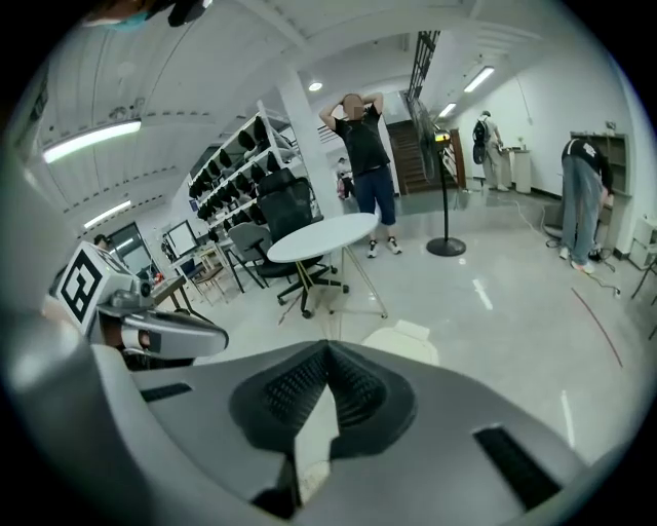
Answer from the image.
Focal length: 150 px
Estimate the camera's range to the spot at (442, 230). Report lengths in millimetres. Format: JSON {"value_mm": 1661}
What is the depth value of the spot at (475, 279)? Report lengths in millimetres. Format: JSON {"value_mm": 921}
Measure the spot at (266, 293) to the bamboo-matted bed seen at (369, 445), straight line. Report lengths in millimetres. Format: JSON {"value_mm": null}
